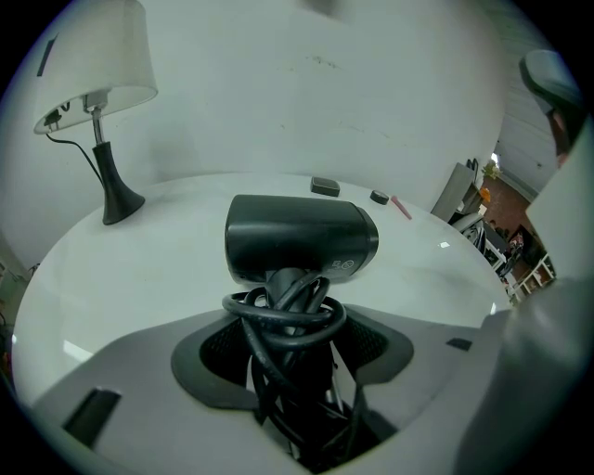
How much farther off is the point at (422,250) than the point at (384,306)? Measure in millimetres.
88mm
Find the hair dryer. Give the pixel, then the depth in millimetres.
(302,240), 105mm
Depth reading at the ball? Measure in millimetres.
No ball in view
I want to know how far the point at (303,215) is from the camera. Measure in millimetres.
111mm
